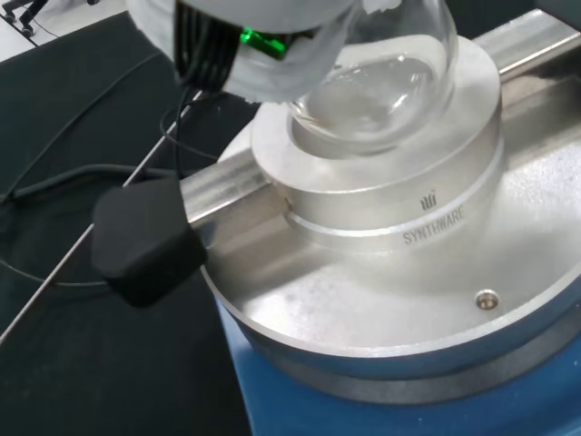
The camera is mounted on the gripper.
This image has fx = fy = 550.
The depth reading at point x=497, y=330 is 13.6 cm.
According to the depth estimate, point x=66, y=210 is 39.8 cm from the camera.
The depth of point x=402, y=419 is 16.2 cm.
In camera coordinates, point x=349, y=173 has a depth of 15.2 cm.
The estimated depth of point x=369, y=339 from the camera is 14.5 cm.
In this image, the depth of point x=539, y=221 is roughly 15.3 cm.
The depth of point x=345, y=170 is 15.3 cm.
